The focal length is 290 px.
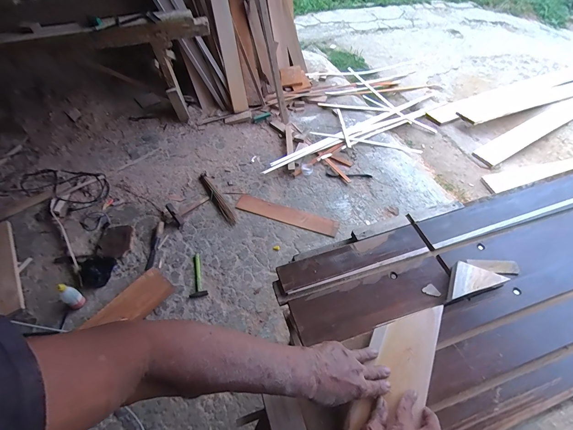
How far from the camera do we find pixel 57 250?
5.082 feet

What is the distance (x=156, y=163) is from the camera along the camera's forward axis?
6.460 ft

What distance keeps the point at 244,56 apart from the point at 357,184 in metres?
1.330

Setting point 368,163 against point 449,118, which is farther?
point 449,118

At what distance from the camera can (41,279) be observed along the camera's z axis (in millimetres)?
1465

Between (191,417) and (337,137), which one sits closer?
(191,417)

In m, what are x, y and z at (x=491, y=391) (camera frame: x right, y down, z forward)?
(0.347, 0.298, 0.491)

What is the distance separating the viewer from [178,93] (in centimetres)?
201.2

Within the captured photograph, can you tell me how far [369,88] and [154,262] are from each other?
7.046 ft

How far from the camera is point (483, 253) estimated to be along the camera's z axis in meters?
0.647

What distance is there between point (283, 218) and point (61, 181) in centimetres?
139.6

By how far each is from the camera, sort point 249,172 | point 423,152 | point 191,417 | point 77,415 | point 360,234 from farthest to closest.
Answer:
1. point 423,152
2. point 249,172
3. point 191,417
4. point 360,234
5. point 77,415

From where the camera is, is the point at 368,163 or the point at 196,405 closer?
the point at 196,405

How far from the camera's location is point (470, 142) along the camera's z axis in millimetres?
2192

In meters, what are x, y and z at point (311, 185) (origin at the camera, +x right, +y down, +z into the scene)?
(0.159, -0.191, 1.855)

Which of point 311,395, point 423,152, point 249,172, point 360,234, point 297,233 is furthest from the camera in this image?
point 423,152

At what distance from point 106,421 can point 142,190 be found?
1.205 metres

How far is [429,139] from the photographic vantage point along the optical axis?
2199 mm

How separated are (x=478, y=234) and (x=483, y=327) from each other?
222mm

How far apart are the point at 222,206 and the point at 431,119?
5.837ft

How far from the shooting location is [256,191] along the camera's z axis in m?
1.843

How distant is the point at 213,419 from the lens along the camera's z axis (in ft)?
3.737

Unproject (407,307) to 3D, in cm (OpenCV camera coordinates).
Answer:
(24.0, 18.3, 57.9)
